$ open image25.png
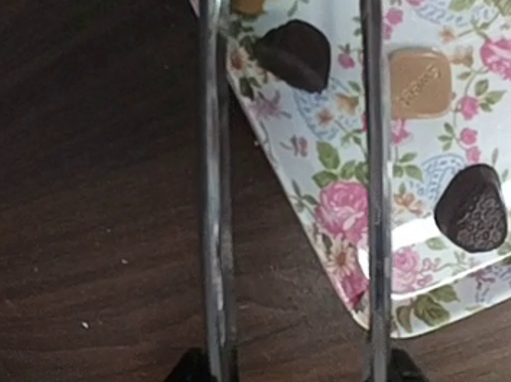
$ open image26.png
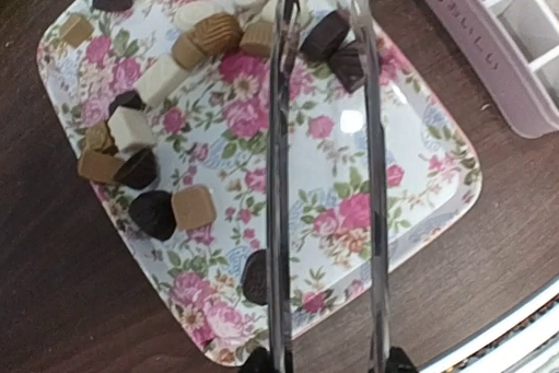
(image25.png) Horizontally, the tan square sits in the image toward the right.
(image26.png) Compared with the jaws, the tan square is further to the left in the image.
